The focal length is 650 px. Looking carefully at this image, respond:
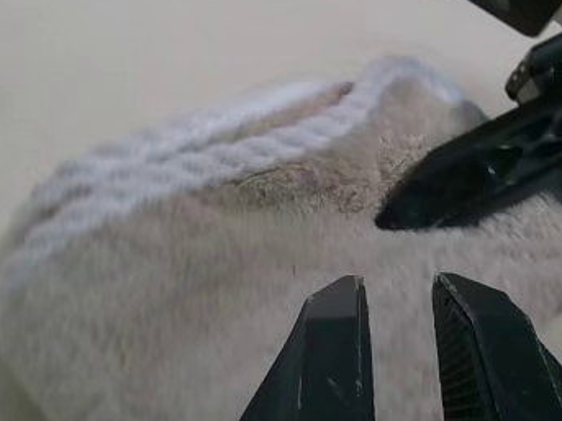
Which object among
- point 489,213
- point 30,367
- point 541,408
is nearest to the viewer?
point 541,408

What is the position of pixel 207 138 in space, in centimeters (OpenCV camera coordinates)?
(-1.9, -1.9, 17.4)

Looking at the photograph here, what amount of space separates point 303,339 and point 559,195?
0.172 m

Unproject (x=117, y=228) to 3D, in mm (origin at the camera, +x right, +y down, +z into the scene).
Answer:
(-37, 4, 154)

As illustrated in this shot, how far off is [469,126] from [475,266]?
0.199 feet

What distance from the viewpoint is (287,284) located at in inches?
6.48

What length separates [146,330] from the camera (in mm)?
143

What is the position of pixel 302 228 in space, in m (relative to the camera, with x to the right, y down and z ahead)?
(0.006, 0.005, 0.181)

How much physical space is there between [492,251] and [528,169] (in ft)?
0.102

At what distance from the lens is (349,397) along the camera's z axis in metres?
0.067

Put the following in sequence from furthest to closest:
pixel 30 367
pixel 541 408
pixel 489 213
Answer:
pixel 489 213
pixel 30 367
pixel 541 408

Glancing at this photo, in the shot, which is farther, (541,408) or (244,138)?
(244,138)

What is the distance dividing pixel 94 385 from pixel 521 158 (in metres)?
0.143

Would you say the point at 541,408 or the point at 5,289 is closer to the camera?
the point at 541,408

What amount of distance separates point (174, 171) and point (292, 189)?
0.035 metres

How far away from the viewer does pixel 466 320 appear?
0.078 meters

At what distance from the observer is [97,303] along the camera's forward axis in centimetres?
14.4

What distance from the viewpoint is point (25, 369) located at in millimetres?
142

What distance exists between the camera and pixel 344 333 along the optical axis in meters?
0.076

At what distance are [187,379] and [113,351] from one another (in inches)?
0.66

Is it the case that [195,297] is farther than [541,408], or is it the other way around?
[195,297]

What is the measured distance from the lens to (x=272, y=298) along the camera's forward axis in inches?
6.28

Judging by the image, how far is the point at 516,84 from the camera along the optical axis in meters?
0.233
